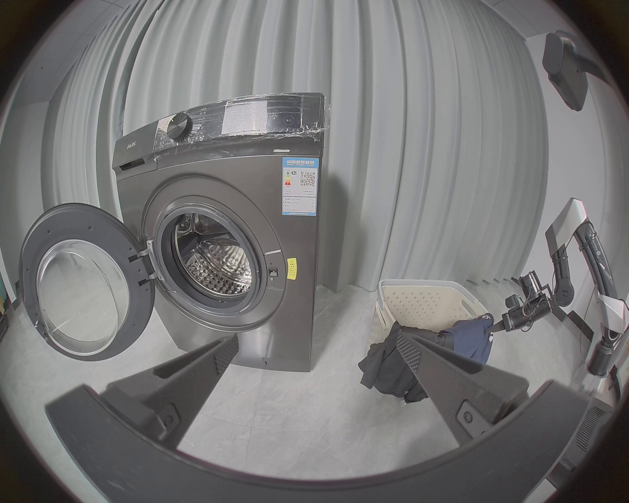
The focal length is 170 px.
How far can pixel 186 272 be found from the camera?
0.498 meters

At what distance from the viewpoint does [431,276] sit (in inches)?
44.10

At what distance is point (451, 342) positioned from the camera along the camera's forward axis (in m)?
0.360

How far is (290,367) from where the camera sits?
1.862 feet

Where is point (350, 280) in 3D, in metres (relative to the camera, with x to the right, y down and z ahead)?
(0.258, 0.207, 1.169)

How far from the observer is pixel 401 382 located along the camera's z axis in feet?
1.239

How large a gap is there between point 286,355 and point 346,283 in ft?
2.294

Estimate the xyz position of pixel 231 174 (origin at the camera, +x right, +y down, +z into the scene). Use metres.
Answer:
(-0.165, -0.154, 0.304)

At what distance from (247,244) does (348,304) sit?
81.0cm

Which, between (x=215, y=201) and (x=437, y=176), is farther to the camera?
(x=437, y=176)

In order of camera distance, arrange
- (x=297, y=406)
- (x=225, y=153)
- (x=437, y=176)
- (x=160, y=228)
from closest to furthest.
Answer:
(x=225, y=153) → (x=160, y=228) → (x=297, y=406) → (x=437, y=176)

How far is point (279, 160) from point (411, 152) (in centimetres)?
86.8

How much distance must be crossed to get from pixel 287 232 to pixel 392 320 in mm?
359

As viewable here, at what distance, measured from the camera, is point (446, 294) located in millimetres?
596

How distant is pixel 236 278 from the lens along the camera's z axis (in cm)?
68.5

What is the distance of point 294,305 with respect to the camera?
0.434m

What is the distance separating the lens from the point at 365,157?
32.48 inches

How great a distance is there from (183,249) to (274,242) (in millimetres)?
457

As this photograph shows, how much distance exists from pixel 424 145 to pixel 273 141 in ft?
2.925

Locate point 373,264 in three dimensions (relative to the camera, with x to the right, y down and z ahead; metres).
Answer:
(0.373, 0.085, 1.036)

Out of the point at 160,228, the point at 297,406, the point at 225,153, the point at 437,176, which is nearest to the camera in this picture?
the point at 225,153

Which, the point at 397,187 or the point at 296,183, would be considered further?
the point at 397,187
